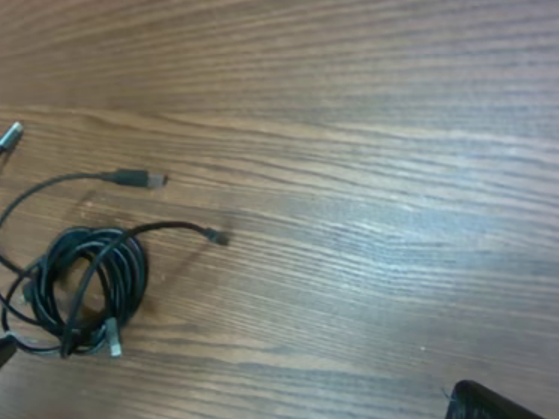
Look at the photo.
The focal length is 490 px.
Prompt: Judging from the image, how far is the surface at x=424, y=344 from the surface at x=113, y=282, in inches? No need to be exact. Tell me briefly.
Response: ~9 inches

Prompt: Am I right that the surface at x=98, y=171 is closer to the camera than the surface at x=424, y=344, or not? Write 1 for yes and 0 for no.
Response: 0

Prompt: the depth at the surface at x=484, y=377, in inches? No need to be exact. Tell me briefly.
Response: 12 inches, roughly.

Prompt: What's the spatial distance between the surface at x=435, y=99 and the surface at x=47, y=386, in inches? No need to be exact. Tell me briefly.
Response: About 15 inches apart.

